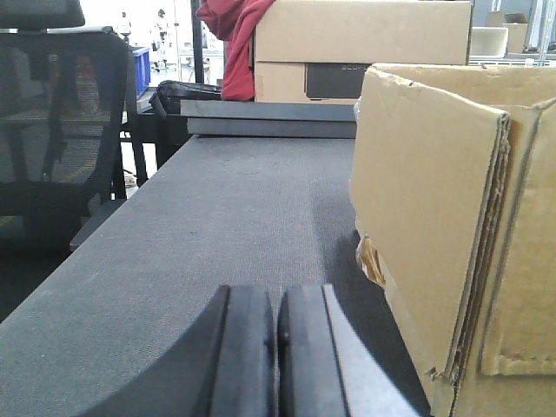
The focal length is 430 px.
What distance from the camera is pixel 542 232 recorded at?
0.661ft

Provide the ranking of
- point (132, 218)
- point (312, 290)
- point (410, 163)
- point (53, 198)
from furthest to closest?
point (53, 198) > point (132, 218) > point (410, 163) > point (312, 290)

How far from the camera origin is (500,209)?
0.671 feet

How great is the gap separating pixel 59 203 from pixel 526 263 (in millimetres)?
1000

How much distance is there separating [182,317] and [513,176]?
0.276m

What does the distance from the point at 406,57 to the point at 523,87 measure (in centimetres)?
48.2

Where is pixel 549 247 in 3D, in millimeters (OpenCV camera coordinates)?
(133, 27, 203)

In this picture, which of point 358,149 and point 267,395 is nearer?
point 267,395

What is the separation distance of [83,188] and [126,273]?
0.643 m

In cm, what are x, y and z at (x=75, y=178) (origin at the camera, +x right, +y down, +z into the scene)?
(-44.4, -2.5, 100.4)

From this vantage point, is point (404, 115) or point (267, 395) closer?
point (267, 395)

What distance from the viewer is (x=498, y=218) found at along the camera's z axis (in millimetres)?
206

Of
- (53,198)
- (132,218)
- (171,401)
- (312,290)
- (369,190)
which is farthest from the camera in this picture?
(53,198)

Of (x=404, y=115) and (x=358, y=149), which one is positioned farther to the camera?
(x=358, y=149)

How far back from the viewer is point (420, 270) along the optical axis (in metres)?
0.282

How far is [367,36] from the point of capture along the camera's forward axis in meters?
0.915

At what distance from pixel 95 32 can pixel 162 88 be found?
315 mm

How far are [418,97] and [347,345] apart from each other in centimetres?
24.9

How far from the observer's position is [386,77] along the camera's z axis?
37.4cm

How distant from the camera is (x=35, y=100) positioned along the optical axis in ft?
3.236

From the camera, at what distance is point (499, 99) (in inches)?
18.75

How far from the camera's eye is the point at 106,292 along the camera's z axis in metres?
0.403

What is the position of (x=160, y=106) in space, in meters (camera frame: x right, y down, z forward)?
(-0.311, -0.243, 1.259)
